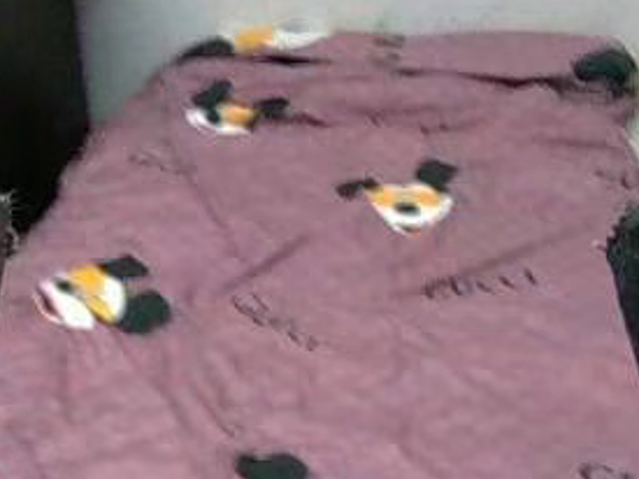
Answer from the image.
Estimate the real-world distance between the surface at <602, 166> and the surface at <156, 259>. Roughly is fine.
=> I get 19 inches.
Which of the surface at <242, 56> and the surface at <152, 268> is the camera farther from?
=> It would be the surface at <242, 56>.
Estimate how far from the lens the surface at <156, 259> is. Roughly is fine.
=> Approximately 35 inches.
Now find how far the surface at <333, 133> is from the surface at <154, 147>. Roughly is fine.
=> That's roughly 8 inches.
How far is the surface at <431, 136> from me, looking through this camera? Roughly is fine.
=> Maybe 43 inches.
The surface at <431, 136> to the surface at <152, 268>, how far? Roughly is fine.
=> ~15 inches
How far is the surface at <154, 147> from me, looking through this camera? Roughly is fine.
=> Looks like 43 inches.
